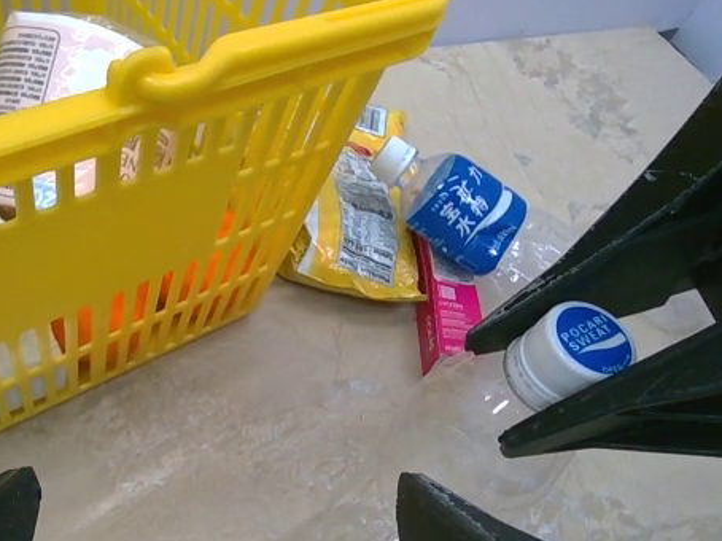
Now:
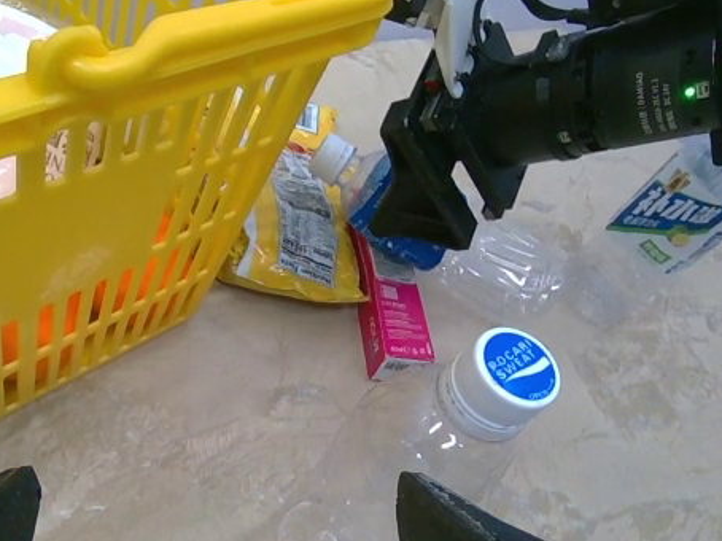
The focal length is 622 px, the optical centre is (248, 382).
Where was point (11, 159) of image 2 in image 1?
[92, 161]
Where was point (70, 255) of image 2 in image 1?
[141, 247]
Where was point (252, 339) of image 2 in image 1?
[310, 334]
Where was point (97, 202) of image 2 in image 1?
[166, 200]
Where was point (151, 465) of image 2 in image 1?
[209, 447]
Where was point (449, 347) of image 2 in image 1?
hidden
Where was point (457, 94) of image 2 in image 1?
moved
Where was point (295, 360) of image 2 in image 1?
[350, 355]
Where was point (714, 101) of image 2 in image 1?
moved
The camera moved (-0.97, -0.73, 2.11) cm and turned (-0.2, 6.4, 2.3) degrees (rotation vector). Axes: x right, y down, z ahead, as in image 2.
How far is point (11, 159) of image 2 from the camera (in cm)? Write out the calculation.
In image 1: (92, 161)
Lens distortion: small
Without the rotation = (92, 161) rotated by (0.2, -6.4, -2.3) degrees = (6, 159)
Disparity in x = 6 − 11 = -5 px, too small to triangulate
Depth by eye ≈ 20.0 cm
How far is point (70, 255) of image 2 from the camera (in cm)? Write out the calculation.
In image 1: (141, 247)
Lens distortion: small
Without the rotation = (141, 247) rotated by (0.2, -6.4, -2.3) degrees = (62, 247)
Disparity in x = 62 − 70 = -8 px, too small to triangulate
Depth by eye ≈ 25.7 cm
